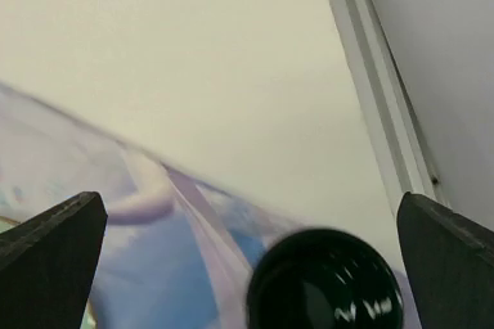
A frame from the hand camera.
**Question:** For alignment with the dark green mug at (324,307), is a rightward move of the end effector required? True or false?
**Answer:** True

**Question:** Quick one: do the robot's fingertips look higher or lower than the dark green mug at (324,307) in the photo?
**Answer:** Higher

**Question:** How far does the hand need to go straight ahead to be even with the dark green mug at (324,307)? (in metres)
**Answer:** 0.053 metres

